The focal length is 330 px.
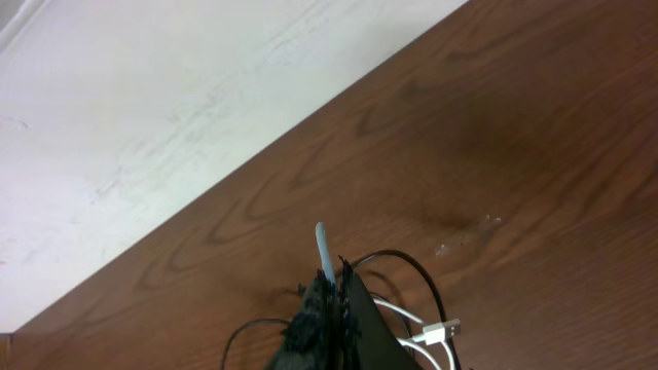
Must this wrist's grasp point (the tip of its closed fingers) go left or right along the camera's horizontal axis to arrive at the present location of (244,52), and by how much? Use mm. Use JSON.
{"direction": "left", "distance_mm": 111}

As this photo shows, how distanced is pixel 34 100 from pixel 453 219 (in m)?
0.541

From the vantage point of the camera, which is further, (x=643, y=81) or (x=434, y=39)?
(x=434, y=39)

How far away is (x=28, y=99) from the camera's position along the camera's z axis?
16.19 inches

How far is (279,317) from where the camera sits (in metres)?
0.477

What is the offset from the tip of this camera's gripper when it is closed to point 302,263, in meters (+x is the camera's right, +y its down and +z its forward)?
(-0.034, 0.082, 0.393)

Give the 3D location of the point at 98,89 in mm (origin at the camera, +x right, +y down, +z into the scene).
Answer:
(-296, -122, 429)

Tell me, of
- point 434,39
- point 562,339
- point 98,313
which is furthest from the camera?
point 98,313

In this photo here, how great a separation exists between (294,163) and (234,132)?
4.45 inches

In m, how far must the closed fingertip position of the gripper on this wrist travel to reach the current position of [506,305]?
0.326

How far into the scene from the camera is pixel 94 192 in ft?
1.851

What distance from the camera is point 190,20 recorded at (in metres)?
0.398

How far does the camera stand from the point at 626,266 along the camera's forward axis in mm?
308

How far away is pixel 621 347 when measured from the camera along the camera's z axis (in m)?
0.292

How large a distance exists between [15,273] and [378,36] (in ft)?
2.737

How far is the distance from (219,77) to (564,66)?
1.458ft

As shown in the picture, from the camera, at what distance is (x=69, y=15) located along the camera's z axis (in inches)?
14.06

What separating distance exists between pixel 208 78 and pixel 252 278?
306 mm

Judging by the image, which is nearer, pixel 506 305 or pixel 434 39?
pixel 506 305

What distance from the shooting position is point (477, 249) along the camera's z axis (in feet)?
1.238

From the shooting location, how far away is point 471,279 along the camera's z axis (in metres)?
0.370

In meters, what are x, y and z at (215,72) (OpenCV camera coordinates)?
(-0.154, -0.155, 0.463)

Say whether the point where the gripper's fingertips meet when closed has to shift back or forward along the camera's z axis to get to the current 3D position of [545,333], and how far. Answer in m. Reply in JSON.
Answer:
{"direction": "forward", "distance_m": 0.226}

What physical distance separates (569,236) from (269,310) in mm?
387

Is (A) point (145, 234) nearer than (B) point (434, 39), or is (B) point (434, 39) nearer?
(B) point (434, 39)

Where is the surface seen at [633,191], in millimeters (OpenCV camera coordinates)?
(303, 8, 325)

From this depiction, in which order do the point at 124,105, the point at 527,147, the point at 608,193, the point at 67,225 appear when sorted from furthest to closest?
1. the point at 67,225
2. the point at 124,105
3. the point at 527,147
4. the point at 608,193
